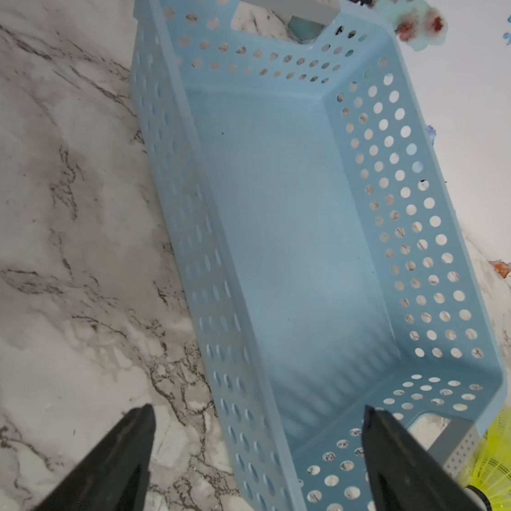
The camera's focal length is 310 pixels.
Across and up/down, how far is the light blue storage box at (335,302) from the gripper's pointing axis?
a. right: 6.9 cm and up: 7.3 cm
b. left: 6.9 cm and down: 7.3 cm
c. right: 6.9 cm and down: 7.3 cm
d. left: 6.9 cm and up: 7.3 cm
c
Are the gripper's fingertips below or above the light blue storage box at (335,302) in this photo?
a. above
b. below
b
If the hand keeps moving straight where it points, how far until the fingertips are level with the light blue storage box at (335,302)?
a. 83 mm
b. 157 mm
b
